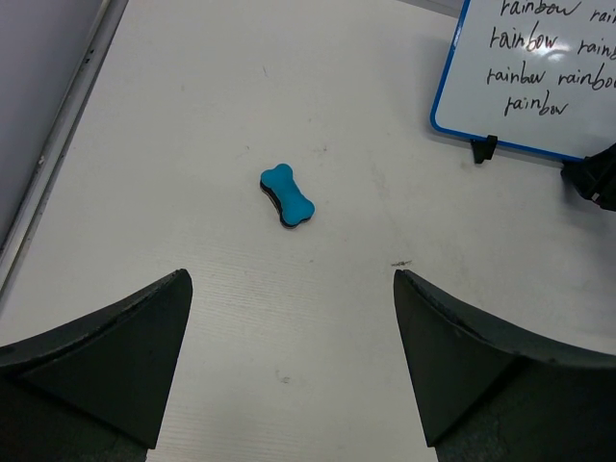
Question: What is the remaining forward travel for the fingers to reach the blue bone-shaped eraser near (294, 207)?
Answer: Approx. 21.1 cm

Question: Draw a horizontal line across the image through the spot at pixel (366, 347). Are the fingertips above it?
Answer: Yes

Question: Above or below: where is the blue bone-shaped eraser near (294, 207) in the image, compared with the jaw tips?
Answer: Above

